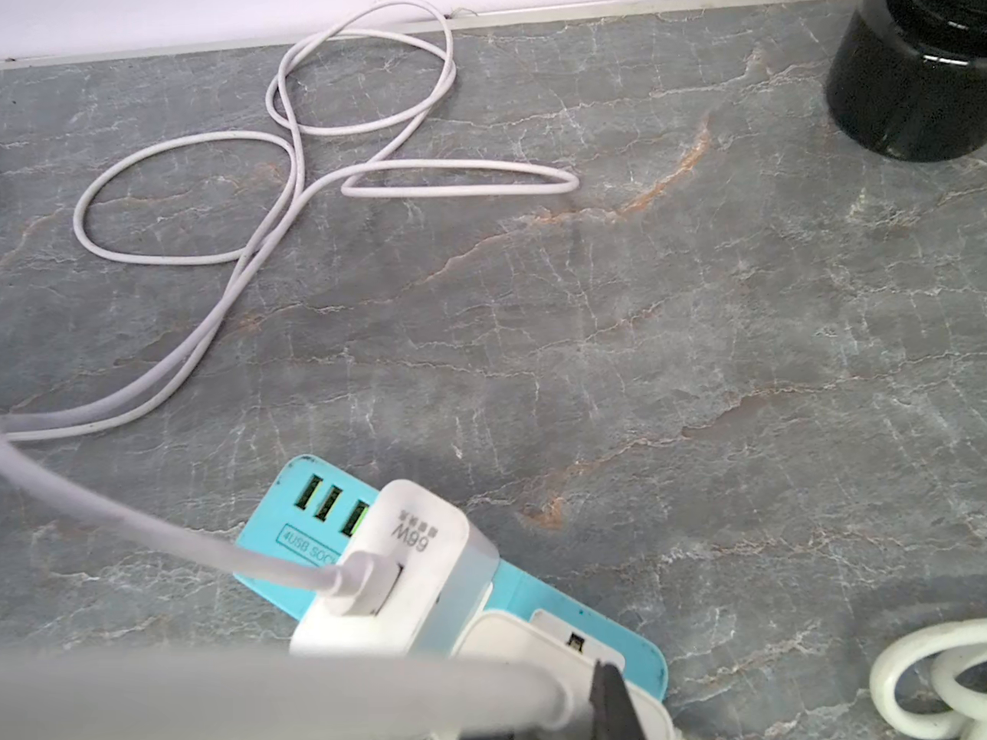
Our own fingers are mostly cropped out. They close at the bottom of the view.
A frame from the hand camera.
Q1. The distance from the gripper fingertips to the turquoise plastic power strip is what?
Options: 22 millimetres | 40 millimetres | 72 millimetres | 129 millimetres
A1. 129 millimetres

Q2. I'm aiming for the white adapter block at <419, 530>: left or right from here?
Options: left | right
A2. left

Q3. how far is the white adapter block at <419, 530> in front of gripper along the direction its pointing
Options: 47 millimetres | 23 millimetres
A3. 47 millimetres

